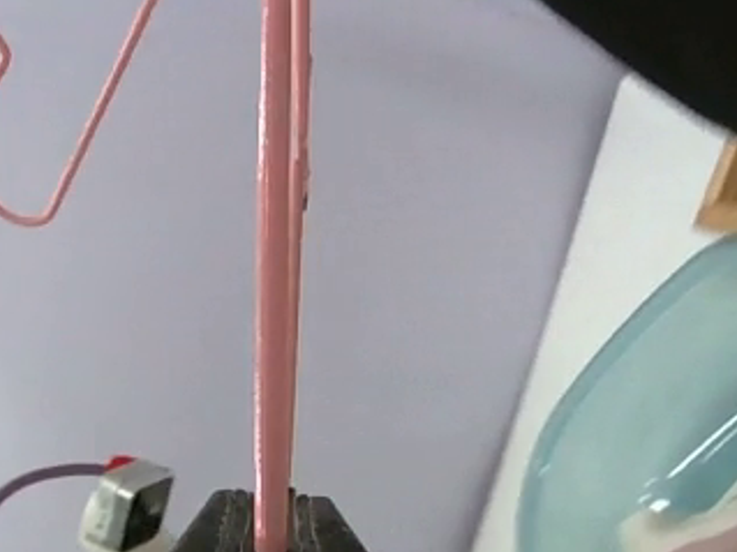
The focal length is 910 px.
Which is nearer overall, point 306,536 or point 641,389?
point 306,536

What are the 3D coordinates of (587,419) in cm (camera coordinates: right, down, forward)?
(13.9, 9.3, 59.1)

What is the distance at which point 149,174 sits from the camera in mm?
880

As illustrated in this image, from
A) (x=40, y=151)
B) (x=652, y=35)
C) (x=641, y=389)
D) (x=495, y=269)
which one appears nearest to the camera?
(x=652, y=35)

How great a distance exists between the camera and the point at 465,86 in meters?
0.94

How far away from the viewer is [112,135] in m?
0.88

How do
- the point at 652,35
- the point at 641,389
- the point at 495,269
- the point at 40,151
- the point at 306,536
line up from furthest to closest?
the point at 495,269
the point at 40,151
the point at 641,389
the point at 652,35
the point at 306,536

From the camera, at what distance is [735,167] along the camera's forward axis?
0.58 meters

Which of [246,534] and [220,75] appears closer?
[246,534]

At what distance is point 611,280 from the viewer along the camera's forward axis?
0.81m

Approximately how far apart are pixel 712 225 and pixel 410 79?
422 mm

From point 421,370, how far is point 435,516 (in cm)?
15.0

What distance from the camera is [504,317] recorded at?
0.93 metres

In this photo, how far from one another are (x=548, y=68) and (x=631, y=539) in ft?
1.82

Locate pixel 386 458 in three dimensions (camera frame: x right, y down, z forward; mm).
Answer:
(18, 185, 911)

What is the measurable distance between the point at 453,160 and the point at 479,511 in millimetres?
354

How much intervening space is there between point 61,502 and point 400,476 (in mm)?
340

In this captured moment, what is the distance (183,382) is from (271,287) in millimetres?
782

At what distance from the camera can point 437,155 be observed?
928 millimetres

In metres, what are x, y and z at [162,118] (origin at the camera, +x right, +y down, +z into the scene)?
(-0.199, -0.150, 0.884)

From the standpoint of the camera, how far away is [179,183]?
88.5 centimetres

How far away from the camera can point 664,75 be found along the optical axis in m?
0.36

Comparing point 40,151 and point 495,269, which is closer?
point 40,151
